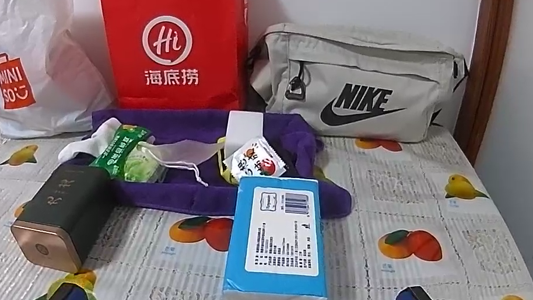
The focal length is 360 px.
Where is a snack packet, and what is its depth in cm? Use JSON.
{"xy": [255, 160], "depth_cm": 45.5}
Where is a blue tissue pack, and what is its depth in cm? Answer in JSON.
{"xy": [281, 243], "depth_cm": 32.5}
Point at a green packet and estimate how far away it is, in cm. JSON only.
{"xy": [117, 151], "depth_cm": 48.3}
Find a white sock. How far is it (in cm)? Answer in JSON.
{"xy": [88, 140], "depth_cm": 48.7}
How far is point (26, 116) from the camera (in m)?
0.553
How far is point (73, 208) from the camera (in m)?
0.361
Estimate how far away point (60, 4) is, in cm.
47.9
